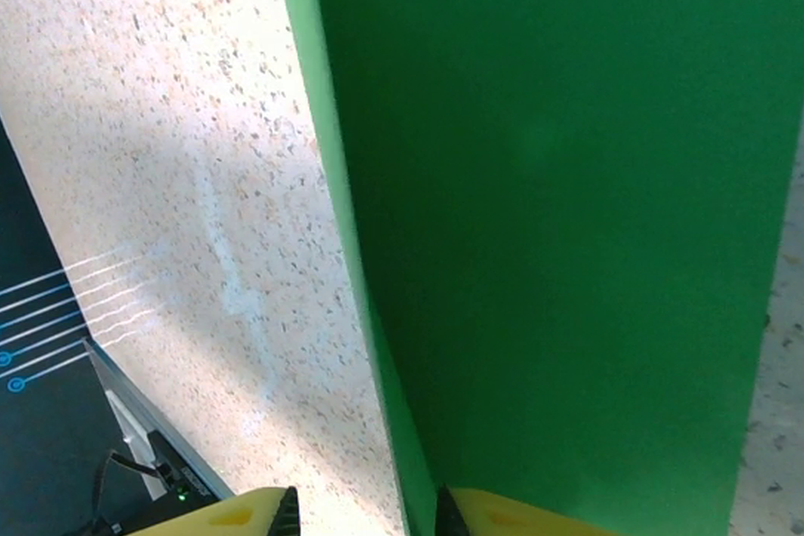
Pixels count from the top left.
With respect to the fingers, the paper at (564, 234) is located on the right.
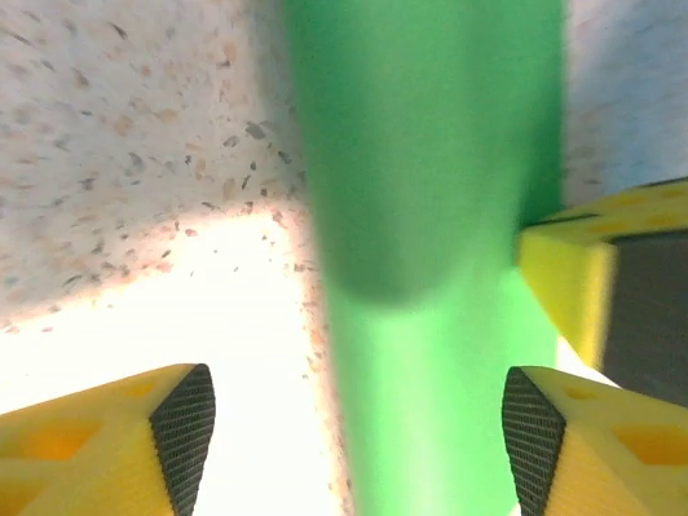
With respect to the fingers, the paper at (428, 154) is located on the right.
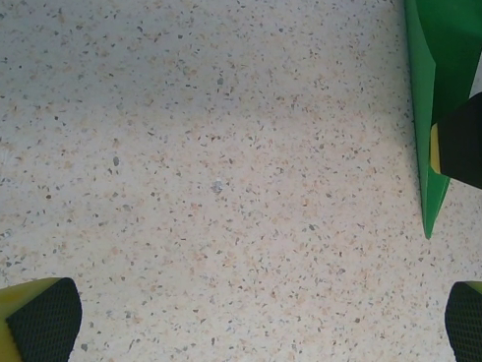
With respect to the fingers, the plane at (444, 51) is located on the right.
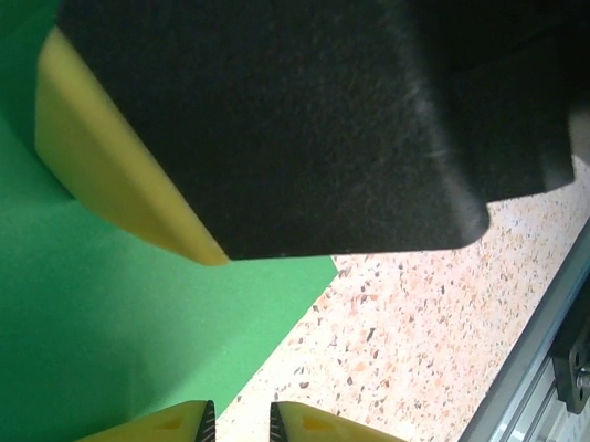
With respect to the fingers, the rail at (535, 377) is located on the right.
